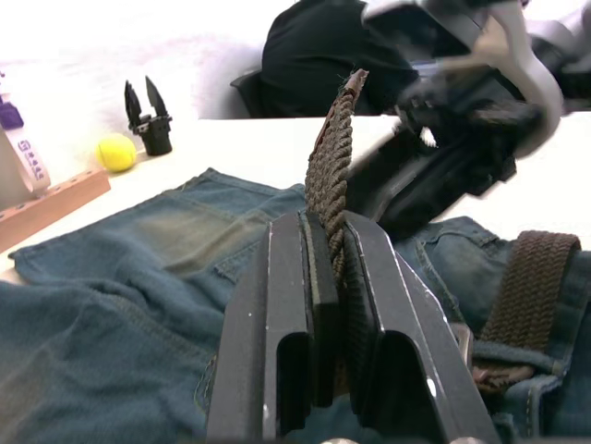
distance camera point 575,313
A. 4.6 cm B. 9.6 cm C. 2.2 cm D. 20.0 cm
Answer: D
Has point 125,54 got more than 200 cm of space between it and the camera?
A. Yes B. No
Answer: B
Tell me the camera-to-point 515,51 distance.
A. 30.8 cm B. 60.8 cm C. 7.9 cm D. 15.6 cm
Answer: D
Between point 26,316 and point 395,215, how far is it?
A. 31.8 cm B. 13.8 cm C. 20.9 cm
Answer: A
